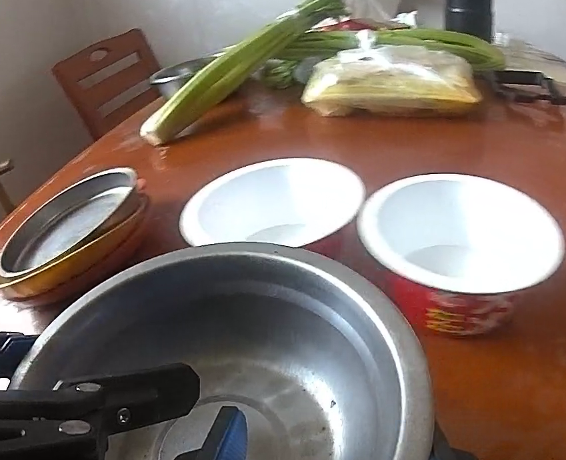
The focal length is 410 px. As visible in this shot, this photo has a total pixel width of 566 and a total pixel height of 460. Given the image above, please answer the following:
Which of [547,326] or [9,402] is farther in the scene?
[547,326]

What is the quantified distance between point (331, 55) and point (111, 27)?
1125 millimetres

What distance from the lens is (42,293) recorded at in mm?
255

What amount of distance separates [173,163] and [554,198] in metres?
0.40

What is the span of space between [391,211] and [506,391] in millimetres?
120

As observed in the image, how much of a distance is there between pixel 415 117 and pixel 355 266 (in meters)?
0.29

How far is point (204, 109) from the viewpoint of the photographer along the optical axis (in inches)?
21.38

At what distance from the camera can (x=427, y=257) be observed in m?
0.25

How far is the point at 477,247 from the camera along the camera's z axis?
0.25 m

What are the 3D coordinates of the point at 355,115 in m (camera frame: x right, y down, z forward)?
(0.088, -0.149, 0.503)

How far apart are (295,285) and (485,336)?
0.409 ft

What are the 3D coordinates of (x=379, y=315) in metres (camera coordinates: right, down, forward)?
(0.029, 0.026, 0.121)

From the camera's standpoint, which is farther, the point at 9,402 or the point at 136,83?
the point at 136,83

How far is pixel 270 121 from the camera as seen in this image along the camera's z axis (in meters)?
0.53

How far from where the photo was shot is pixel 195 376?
0.441 feet

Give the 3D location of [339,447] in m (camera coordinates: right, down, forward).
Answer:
(0.018, 0.073, 0.124)

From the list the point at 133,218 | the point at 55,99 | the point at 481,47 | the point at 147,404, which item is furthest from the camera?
the point at 55,99

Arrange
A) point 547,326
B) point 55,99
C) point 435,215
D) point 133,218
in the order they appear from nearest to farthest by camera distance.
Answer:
1. point 547,326
2. point 435,215
3. point 133,218
4. point 55,99

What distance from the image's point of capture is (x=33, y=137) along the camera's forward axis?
1173 millimetres

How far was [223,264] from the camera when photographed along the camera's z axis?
16.2cm

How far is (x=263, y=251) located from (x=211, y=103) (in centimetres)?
44.3

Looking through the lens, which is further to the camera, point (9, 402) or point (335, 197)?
point (335, 197)

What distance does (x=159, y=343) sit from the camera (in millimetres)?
165
